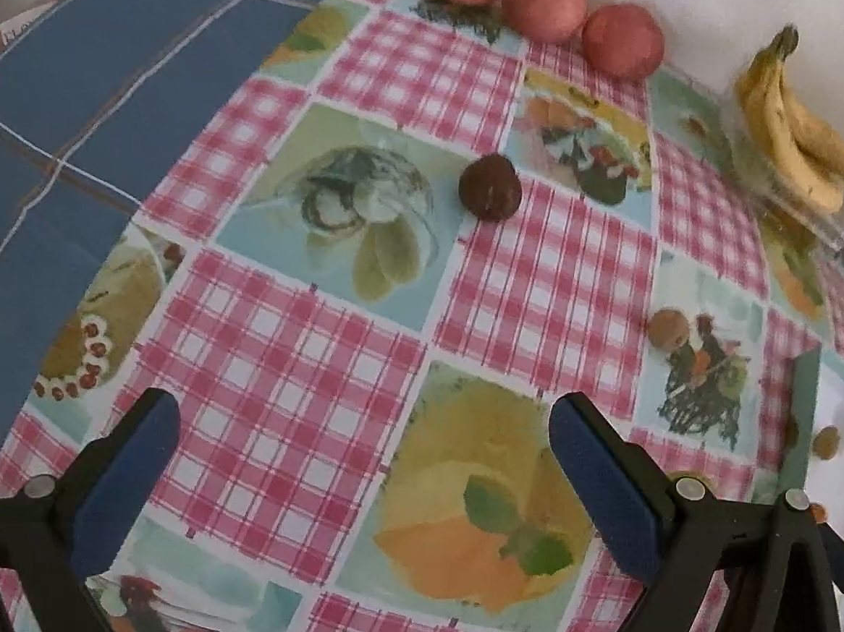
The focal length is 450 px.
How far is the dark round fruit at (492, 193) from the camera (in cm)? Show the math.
Real size: about 3.5 cm
Edges: (472, 162), (509, 218)
Apparent size = sqrt((509 - 472)^2 + (218 - 162)^2) = 67 px
Distance = focal length * real size / apparent size = 450 * 3.5 / 67 = 23.5 cm
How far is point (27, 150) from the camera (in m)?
0.236
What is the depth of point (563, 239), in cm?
23.9
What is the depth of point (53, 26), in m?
0.303
